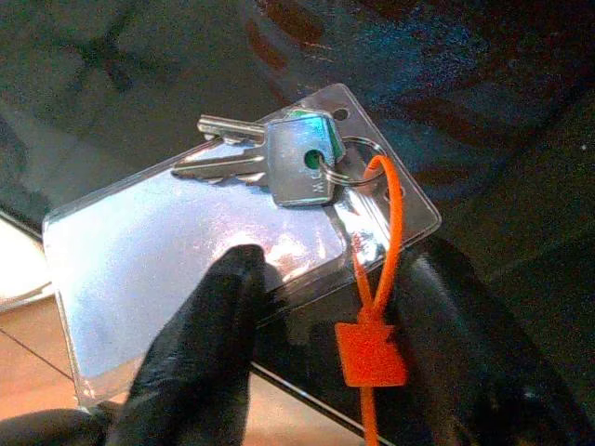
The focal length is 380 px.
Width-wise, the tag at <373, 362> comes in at 1.3 centimetres.
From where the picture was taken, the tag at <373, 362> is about 8.4 centimetres away.
